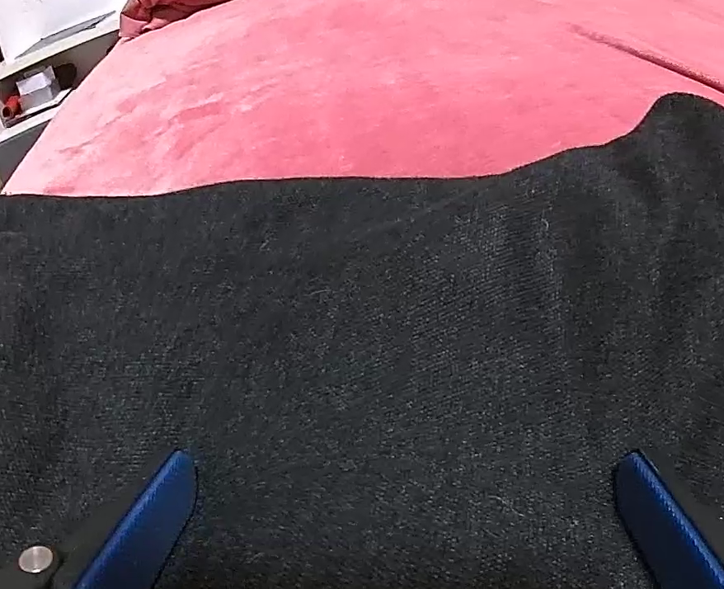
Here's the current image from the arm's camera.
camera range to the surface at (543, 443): 0.104 m
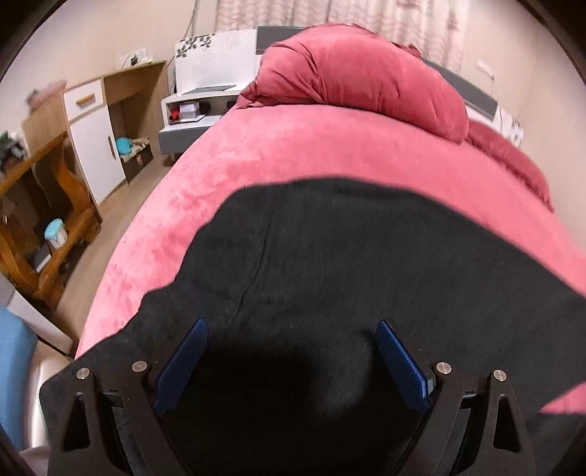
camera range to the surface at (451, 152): 0.466 m
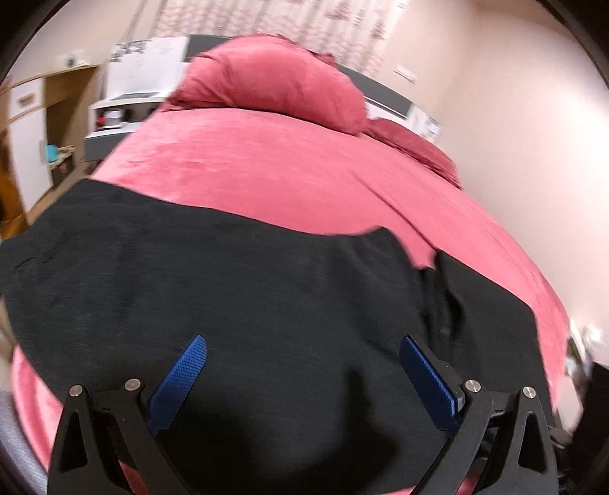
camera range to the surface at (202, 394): 0.103 m
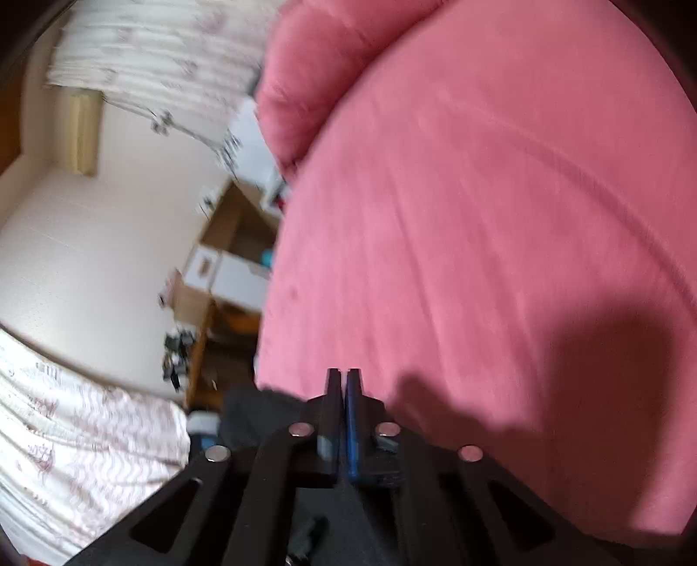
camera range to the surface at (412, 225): 0.207 m
